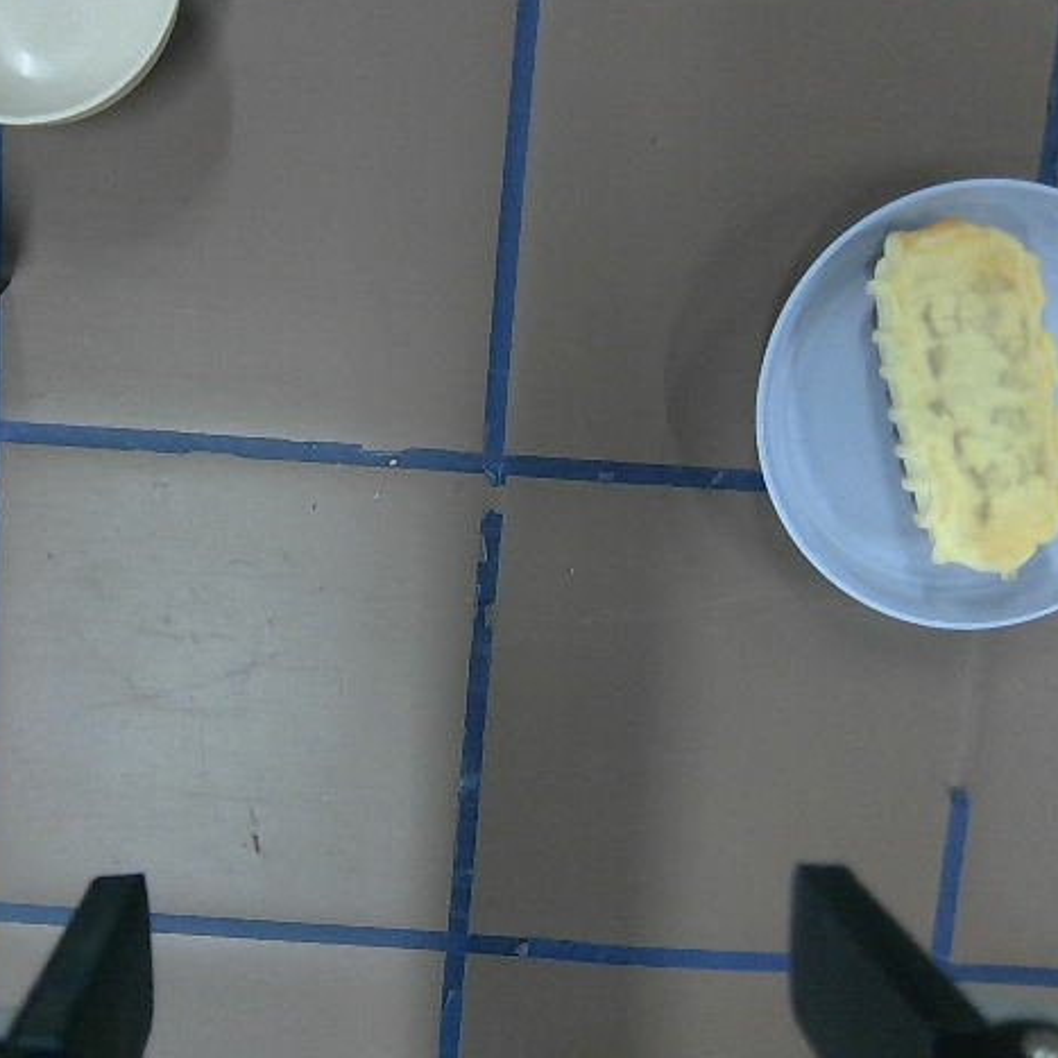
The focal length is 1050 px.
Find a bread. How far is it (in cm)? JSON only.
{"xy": [966, 345], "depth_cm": 44.0}
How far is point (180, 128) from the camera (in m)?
0.48
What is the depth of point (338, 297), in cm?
48.7
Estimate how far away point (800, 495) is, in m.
0.48
